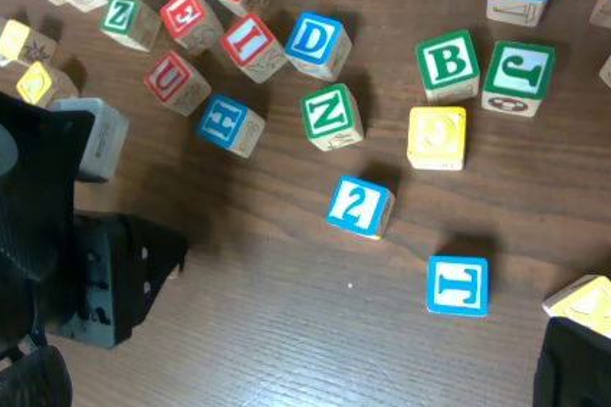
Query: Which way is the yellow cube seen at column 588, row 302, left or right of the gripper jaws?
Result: Right.
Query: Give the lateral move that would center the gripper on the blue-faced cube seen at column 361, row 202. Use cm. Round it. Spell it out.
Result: Right four centimetres.
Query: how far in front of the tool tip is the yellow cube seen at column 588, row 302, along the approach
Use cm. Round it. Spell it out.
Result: Eleven centimetres.
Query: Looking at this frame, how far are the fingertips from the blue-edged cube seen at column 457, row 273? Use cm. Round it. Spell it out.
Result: Eighteen centimetres.
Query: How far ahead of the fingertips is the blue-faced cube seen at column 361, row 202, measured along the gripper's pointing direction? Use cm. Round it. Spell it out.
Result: Seventeen centimetres.
